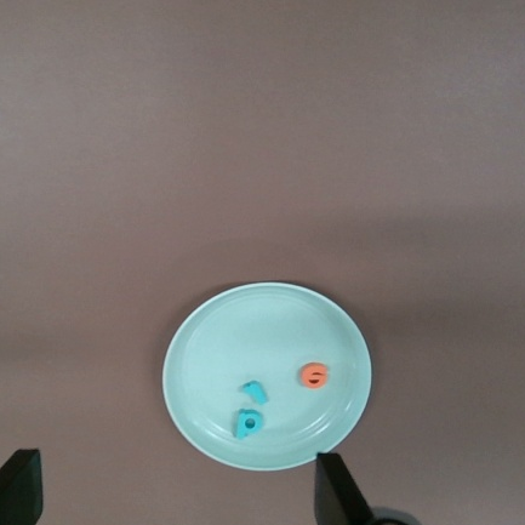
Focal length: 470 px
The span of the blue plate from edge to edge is 19.6 centimetres.
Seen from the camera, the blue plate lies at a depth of 45.6 centimetres.
